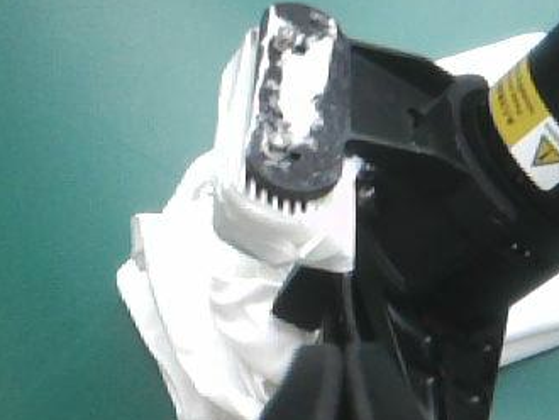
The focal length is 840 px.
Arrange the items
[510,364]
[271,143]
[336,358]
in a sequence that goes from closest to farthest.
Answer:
[336,358] → [271,143] → [510,364]

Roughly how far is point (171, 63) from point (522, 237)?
11.54 inches

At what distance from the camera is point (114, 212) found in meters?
0.46

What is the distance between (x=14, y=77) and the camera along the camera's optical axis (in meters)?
0.50

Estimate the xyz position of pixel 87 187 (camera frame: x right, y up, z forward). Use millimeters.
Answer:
(-104, 13, 466)

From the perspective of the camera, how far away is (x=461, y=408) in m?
0.27

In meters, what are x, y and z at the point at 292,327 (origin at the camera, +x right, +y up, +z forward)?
(0.006, -0.055, 0.394)

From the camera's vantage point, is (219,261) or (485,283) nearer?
(485,283)

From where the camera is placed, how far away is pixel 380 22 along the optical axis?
1.616 feet

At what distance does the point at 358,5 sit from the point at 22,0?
0.667ft

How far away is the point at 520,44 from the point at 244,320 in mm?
224

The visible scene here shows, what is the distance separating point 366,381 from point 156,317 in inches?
13.05

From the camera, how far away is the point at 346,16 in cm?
49.6

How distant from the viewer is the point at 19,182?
47.0 centimetres

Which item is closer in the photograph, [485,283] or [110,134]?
[485,283]

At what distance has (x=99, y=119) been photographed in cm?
48.2

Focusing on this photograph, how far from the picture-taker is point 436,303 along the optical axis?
277 millimetres

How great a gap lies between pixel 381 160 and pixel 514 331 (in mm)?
196

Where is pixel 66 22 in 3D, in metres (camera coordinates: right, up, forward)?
(-0.126, 0.112, 0.510)

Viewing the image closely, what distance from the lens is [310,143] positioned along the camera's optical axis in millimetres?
227

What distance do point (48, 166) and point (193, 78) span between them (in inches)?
3.72

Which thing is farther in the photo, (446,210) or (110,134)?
(110,134)

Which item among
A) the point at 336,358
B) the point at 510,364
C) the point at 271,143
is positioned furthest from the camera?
the point at 510,364
